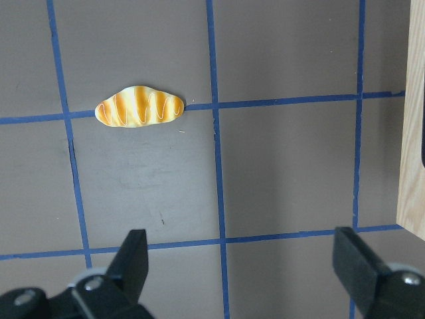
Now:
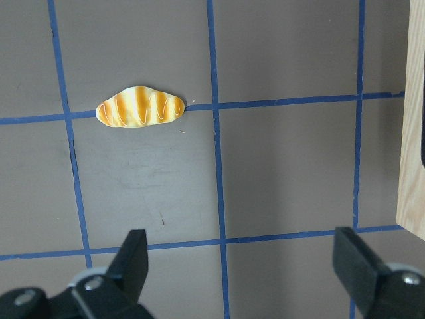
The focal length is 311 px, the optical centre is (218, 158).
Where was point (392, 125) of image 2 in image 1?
[392, 125]
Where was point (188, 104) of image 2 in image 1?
[187, 104]
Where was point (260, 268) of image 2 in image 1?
[260, 268]
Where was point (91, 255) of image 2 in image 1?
[91, 255]
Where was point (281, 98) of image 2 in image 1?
[281, 98]
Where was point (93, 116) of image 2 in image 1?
[92, 116]
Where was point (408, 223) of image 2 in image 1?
[408, 223]
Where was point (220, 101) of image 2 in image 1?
[219, 100]
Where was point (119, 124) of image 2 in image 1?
[118, 124]
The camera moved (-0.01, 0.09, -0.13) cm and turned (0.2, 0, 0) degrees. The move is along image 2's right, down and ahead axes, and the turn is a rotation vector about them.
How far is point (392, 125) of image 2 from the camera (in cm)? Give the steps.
Match in image 1: (392, 125)
Lens distortion: small
Without the rotation = (392, 125) rotated by (-0.2, 0, 0) degrees = (392, 126)
Parallax in y = 126 - 125 = 1 px, too small to triangulate
Depth ≈ 52.5 cm
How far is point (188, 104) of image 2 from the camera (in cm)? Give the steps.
Match in image 1: (187, 104)
Lens distortion: small
Without the rotation = (187, 104) rotated by (-0.2, 0, 0) degrees = (187, 105)
Parallax in x = 187 - 188 = -1 px, too small to triangulate
Depth ≈ 50.2 cm
